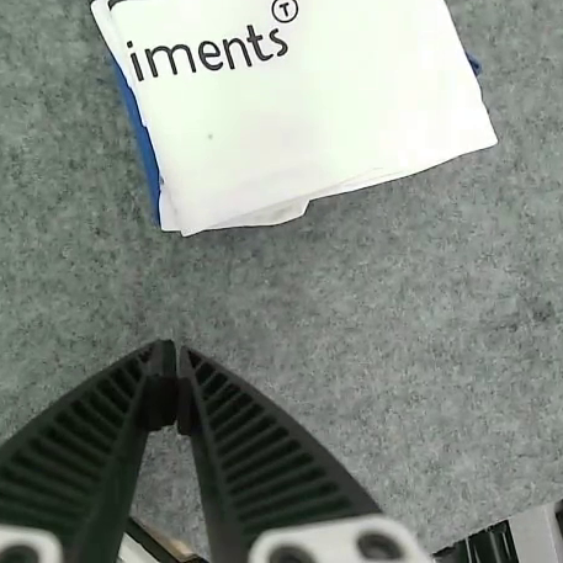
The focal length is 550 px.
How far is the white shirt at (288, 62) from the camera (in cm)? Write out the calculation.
Physical size ≈ 14.7 cm
Edges: (128, 114), (449, 12)
Apparent size = √((449 − 128)² + (114 − 12)²) = 337 px
Distance = focal length × physical size / apparent size = 550 × 14.7 / 337 = 24.0 cm
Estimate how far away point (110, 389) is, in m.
0.116
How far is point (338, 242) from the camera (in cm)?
28.1
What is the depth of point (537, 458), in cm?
30.0
